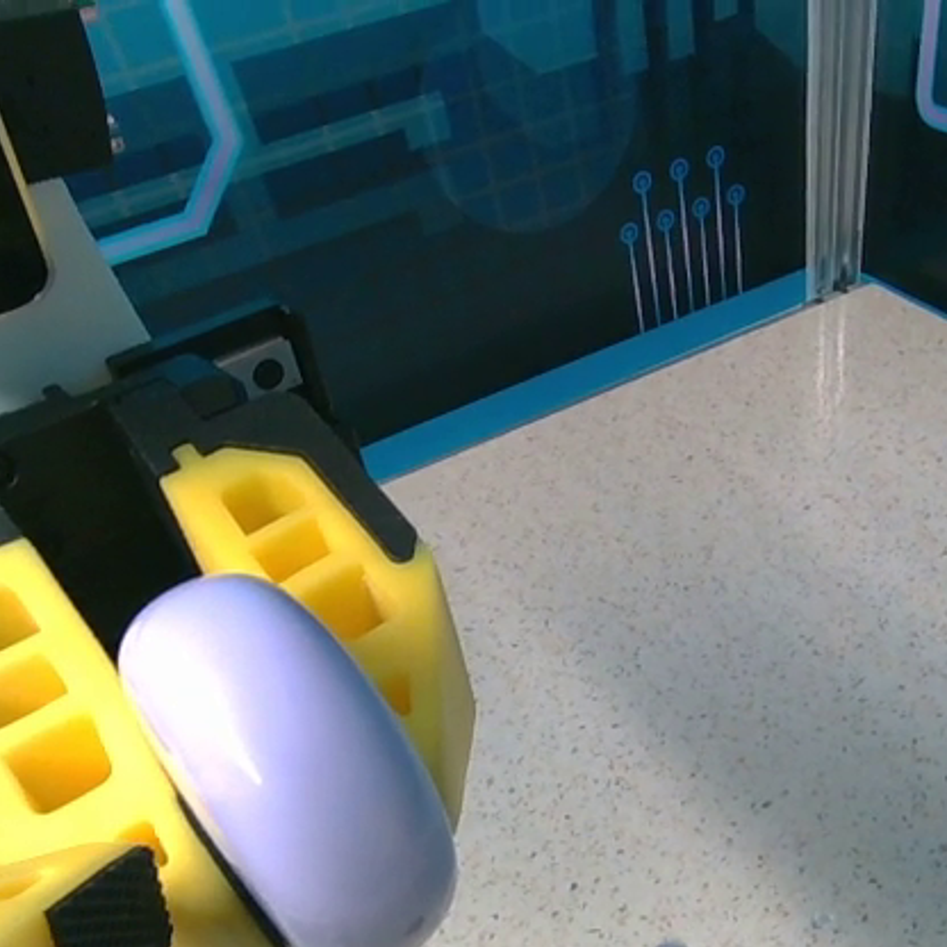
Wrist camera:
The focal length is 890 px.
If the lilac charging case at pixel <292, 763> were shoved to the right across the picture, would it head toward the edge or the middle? the middle
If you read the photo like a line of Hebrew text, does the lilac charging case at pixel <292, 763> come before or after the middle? after
